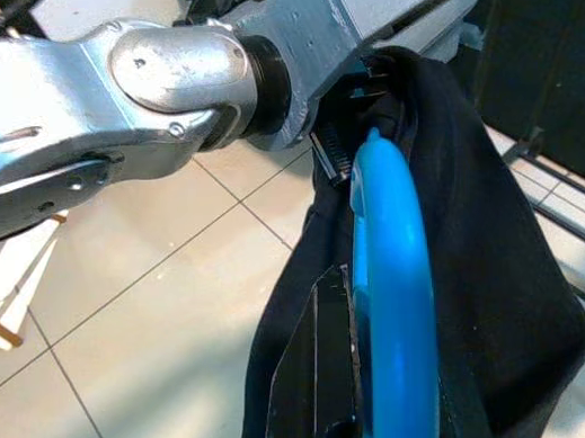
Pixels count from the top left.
Q1. Of the spot at column 144, row 74 and the spot at column 420, row 383, which lies nearer to the camera?
A1. the spot at column 420, row 383

Q2. How much distance separates the camera from the spot at column 320, row 205?
A2. 20.7 cm

Q3. Looking at this photo, what's the depth of the spot at column 102, row 330?
A3. 103.4 cm

Q4. How much is the distance from the spot at column 389, row 205 to the spot at column 320, row 205?
A4. 13.4 cm

Q5. Which is closer to where the photo was taken from, the spot at column 65, row 342 or the spot at column 389, row 205?
A5. the spot at column 389, row 205

Q6. What is the true 3D distance from the spot at column 65, row 342 to the spot at column 262, row 95?
A6. 102.8 cm

Q7. Looking at this photo, what's the depth of the spot at column 262, row 95?
A7. 19.3 cm

